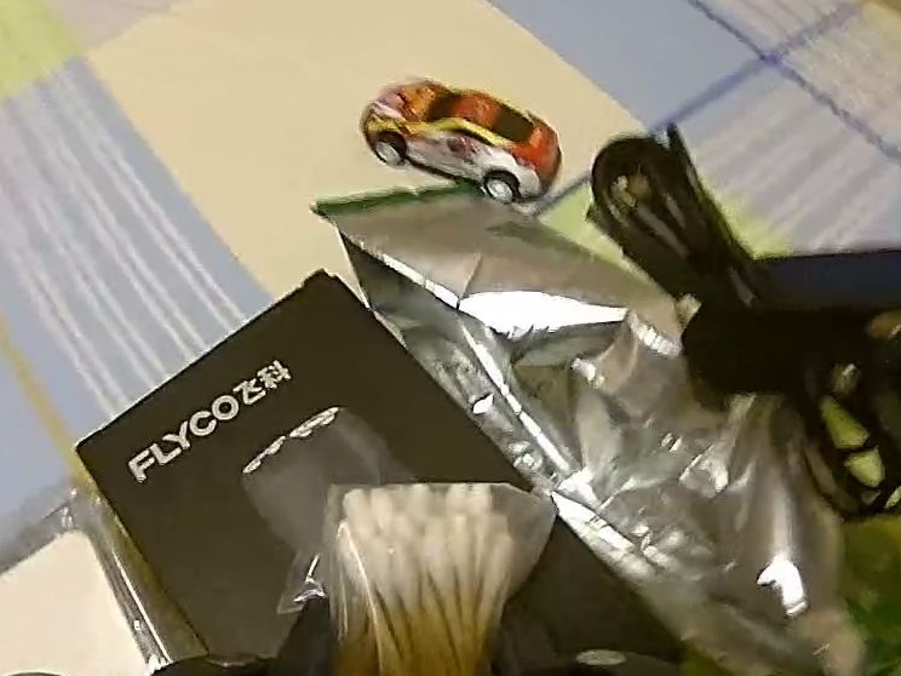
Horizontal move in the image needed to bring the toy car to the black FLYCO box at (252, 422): left.
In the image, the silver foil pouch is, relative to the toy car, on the right.
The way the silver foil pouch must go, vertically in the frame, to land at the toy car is up.
